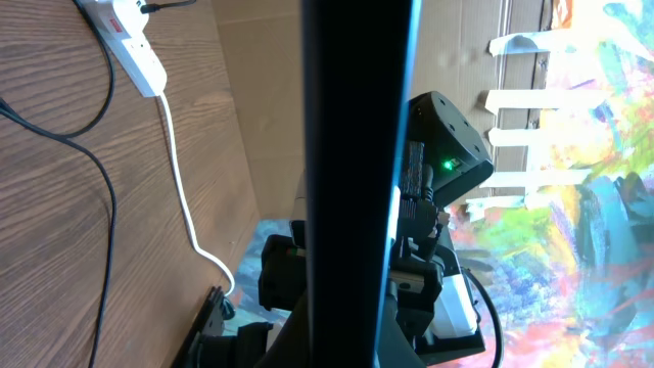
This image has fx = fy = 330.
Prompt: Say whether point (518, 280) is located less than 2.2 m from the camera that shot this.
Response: Yes.

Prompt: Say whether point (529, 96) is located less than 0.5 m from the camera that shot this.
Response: No.

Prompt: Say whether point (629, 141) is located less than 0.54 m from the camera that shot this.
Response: No.

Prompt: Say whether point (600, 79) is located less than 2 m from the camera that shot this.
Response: Yes.

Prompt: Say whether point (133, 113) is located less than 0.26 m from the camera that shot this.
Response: No.

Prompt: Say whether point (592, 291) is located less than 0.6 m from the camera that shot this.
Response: No.

